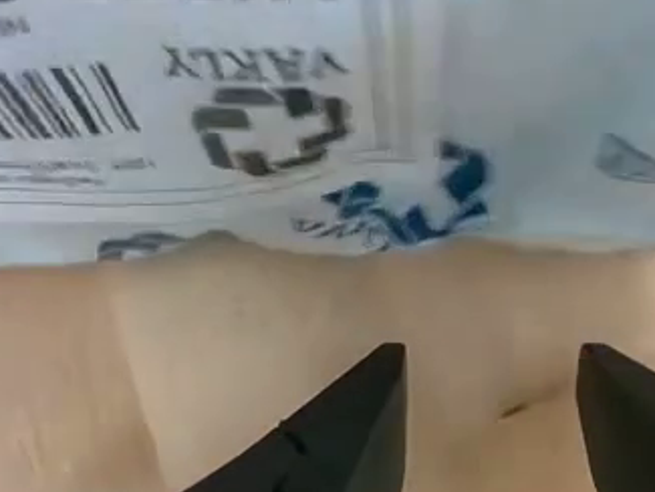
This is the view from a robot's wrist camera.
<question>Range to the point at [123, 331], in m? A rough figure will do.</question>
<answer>approx. 0.12 m</answer>
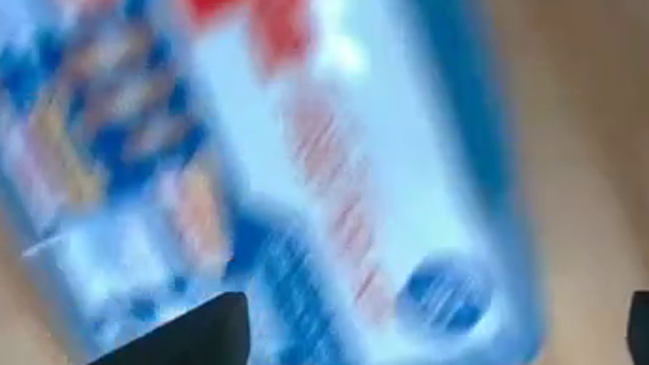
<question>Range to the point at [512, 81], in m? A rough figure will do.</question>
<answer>approx. 0.15 m</answer>
